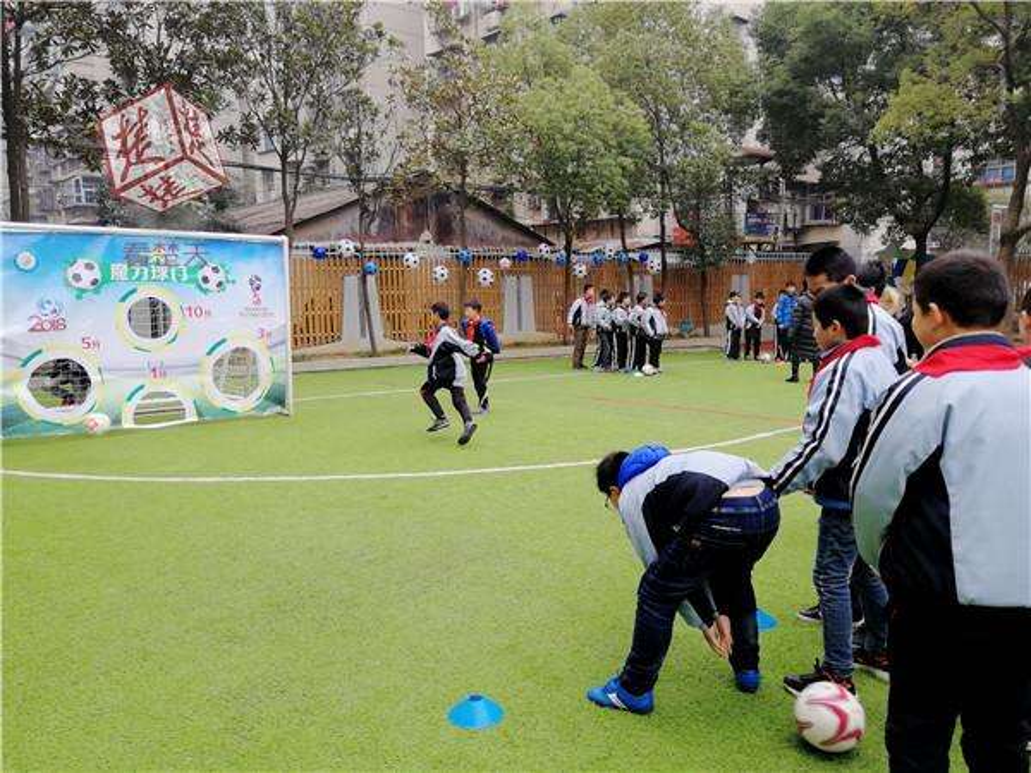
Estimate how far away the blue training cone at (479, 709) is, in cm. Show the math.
Edges: (447, 713), (504, 713)
Physical size ~ 23.1 cm
Size in pixels = 504 - 447 = 57 px
Focal length ~ 830 px
Distance = focal length * physical size / size in pixels = 830 * 23.1 / 57 = 336.4 cm
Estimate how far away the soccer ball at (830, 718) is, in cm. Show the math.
Edges: (793, 716), (865, 716)
Physical size ~ 26.9 cm
Size in pixels = 865 - 793 = 72 px
Distance = focal length * physical size / size in pixels = 830 * 26.9 / 72 = 310.1 cm
